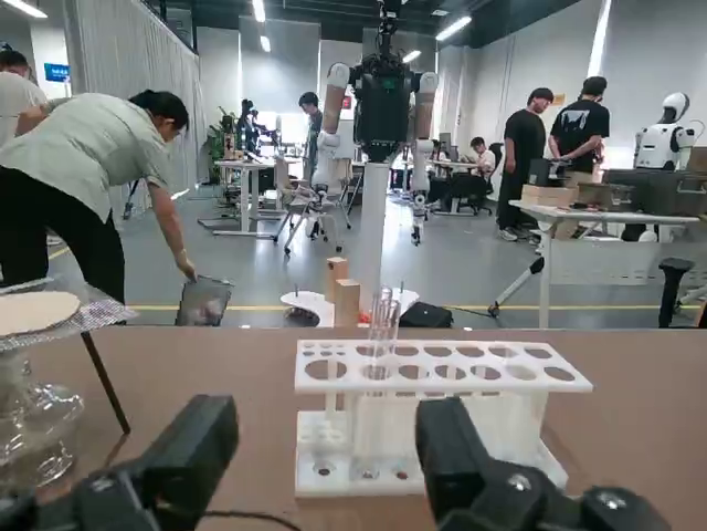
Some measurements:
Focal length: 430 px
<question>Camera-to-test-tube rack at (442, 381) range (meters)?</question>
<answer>0.31</answer>
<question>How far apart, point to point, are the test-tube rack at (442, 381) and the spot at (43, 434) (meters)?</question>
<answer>0.29</answer>
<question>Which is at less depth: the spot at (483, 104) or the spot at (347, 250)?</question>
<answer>spot at (347, 250)</answer>
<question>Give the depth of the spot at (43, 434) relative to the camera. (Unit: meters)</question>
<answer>0.31</answer>
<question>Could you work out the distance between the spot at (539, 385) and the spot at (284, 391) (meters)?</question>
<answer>0.26</answer>
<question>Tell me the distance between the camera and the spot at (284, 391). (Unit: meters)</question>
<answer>0.45</answer>
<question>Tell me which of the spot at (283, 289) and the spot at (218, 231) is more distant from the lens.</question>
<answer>spot at (218, 231)</answer>
